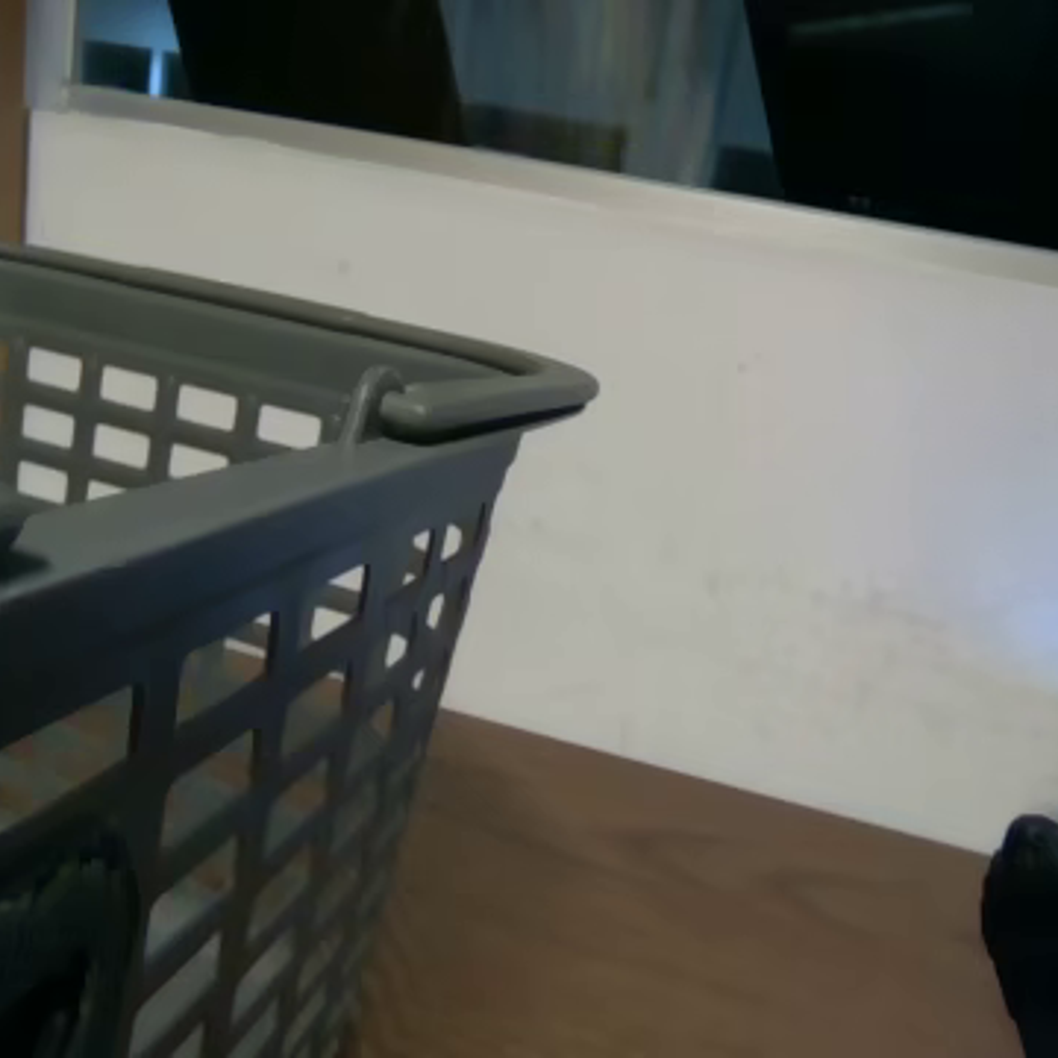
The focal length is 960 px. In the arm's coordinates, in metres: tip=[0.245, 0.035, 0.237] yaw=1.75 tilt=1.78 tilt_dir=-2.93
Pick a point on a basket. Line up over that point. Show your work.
Basket: at (30, 706)
Spot straight below the gripper: below the picture
Gap right in the picture ≈ -0.050 m
Gap up in the picture ≈ -0.002 m
Picture right, in the arm's axes = (cos(yaw), sin(yaw)) = (cos(1.75), sin(1.75)) = (-0.178, 0.984)
Picture up, in the arm's axes = (-sin(yaw), cos(yaw)) = (-0.984, -0.178)
Move = gap right * picture right + gap up * picture up = -0.050 * (-0.178, 0.984) + (-0.002) * (-0.984, -0.178) = (0.011, -0.049) m
Goal = tip + move = (0.245, 0.035) + (0.011, -0.049) = (0.256, -0.014) m
Distance to move = sqrt(0.011^2 + (-0.049)^2) = 0.050 m
Lined up to begin with (within 0.02 m)? 0.050 >= 0.02, so no
